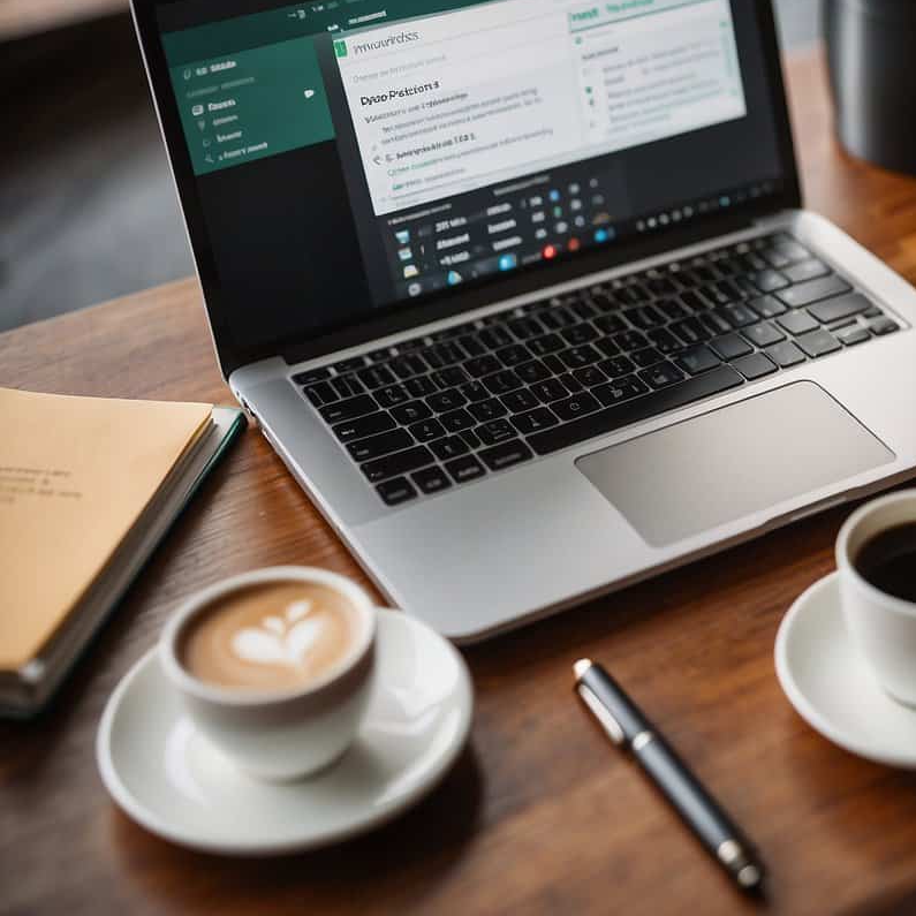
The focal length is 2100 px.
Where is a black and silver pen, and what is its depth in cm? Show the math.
Position in the image: (668, 772)
Endpoints: (576, 664), (761, 884)
Span in the image = √((761 - 576)² + (884 - 664)²) = 287 px
Actual span ≈ 11.0 cm
Depth = focal length × actual span / span in the image = 2100 × 11.0 / 287 = 80.5 cm
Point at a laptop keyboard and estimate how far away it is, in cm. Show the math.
Position in the image: (585, 364)
Endpoints: (334, 431), (858, 289)
Span in the image = √((858 - 334)² + (431 - 289)²) = 543 px
Actual span ≈ 26.0 cm
Depth = focal length × actual span / span in the image = 2100 × 26.0 / 543 = 100.6 cm
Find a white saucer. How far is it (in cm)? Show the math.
Position in the image: (307, 805)
Endpoints: (111, 792), (468, 719)
Span in the image = √((468 - 111)² + (792 - 719)²) = 364 px
Actual span ≈ 13.9 cm
Depth = focal length × actual span / span in the image = 2100 × 13.9 / 364 = 80.2 cm
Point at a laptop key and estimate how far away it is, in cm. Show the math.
Position in the image: (635, 409)
Endpoints: (531, 445), (741, 376)
Span in the image = √((741 - 531)² + (445 - 376)²) = 221 px
Actual span ≈ 10.3 cm
Depth = focal length × actual span / span in the image = 2100 × 10.3 / 221 = 97.9 cm
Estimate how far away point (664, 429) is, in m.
0.969
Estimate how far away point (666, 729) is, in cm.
83.7
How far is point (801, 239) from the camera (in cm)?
110.0
